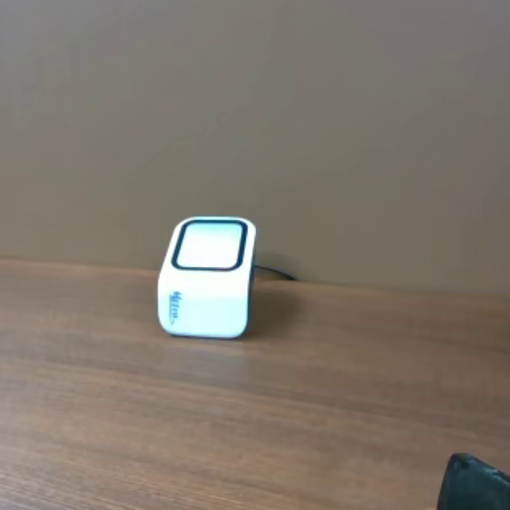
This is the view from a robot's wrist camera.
What width must the gripper clear to close on the white scanner seen at 207,268?
A: 9.0 centimeters
B: 5.2 centimeters
Answer: A
